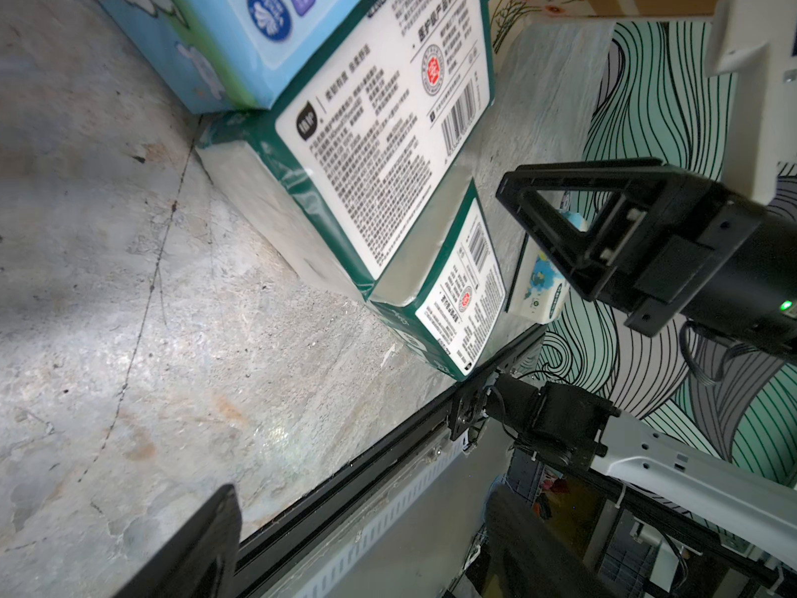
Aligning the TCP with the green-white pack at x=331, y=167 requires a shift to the left.
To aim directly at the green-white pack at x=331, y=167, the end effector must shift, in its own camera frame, up.
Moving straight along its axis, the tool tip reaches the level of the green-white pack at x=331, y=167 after 2.6 inches.
